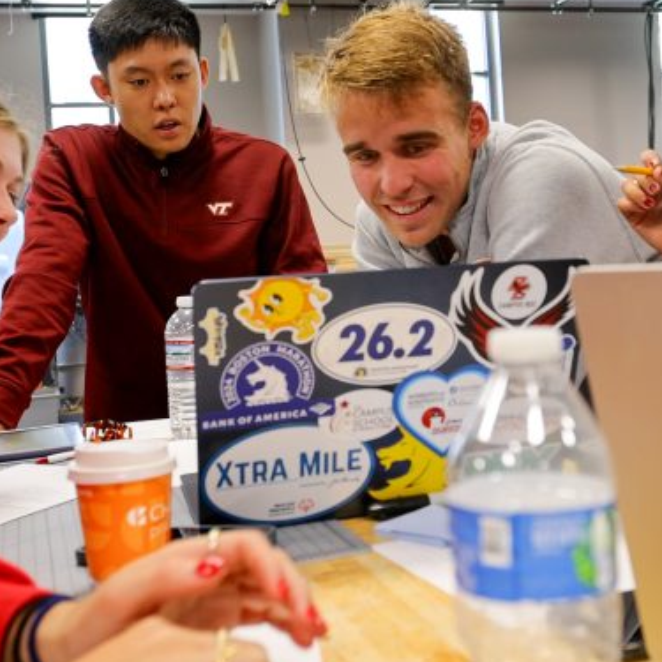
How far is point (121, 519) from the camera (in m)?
0.877
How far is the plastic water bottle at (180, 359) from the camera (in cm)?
163.6
